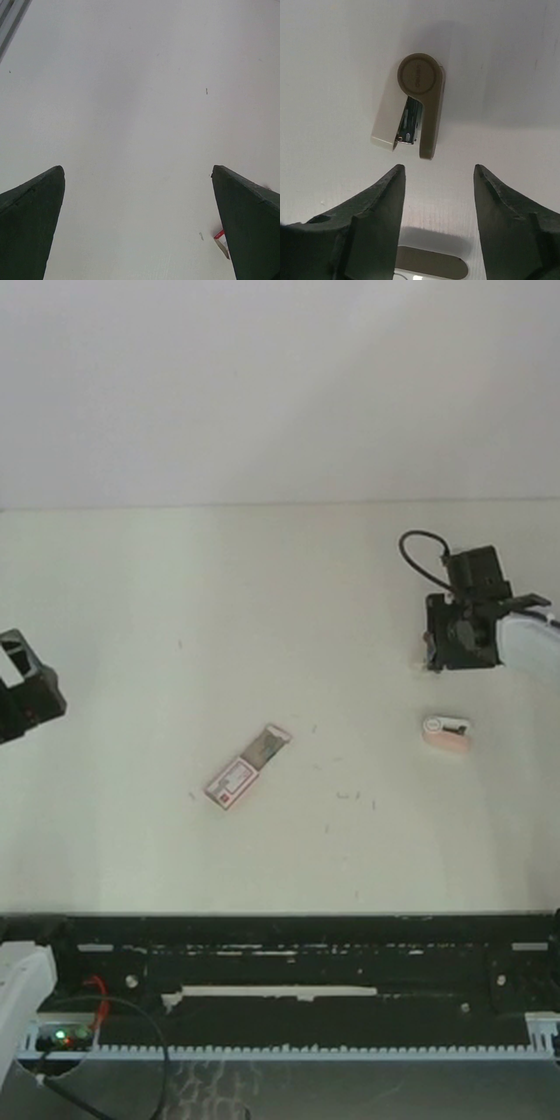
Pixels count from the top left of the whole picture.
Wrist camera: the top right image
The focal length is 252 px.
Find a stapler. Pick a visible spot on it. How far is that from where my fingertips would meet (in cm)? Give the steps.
Where the fingertips would meet: at (439, 169), depth ≈ 14.9 cm
Stapler: at (411, 105), depth ≈ 15.4 cm
Ahead = object depth - fingertip depth = 15.4 - 14.9 = 0.5 cm
Right of the fingertips ≈ -1.7 cm
Down from the fingertips ≈ -3.9 cm
Straight-line distance = √(ahead² + right² + down²) = √(0.5² + (-1.7)² + (-3.9)²) = 4.3 cm
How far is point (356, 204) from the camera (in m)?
0.087
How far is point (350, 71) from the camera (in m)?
0.172
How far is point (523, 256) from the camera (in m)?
0.061
